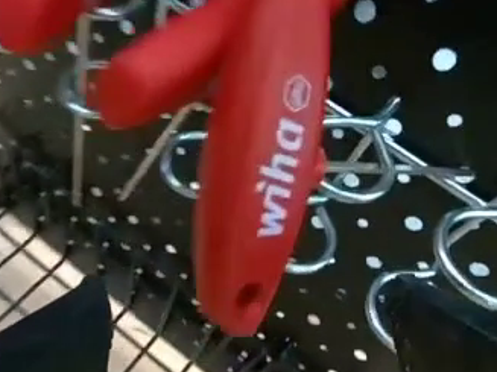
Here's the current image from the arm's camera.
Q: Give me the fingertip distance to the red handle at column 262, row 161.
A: Estimated at 0.030 metres.
